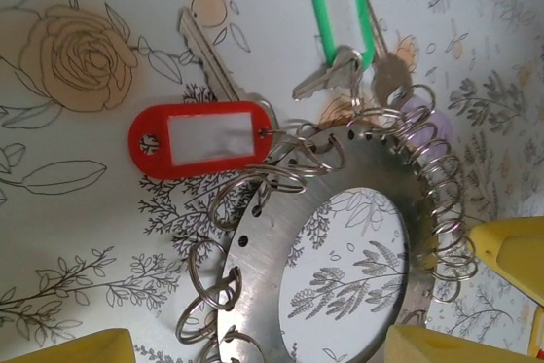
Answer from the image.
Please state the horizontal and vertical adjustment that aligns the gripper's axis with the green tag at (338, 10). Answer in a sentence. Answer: In the gripper's own frame, pointing the fingers straight at the green tag at (338, 10) calls for a shift of 3.1 cm right and 7.6 cm up.
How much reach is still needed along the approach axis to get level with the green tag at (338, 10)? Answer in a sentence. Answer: The green tag at (338, 10) lies ahead of the gripper tips, along the gripper axis, by 9.6 cm.
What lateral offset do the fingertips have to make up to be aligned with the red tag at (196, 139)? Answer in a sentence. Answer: To be in line with the red tag at (196, 139), the fingertips should slide 1.9 cm left.
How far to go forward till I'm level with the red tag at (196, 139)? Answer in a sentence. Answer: Moving straight along its axis, the tool tip reaches the level of the red tag at (196, 139) after 4.4 cm.
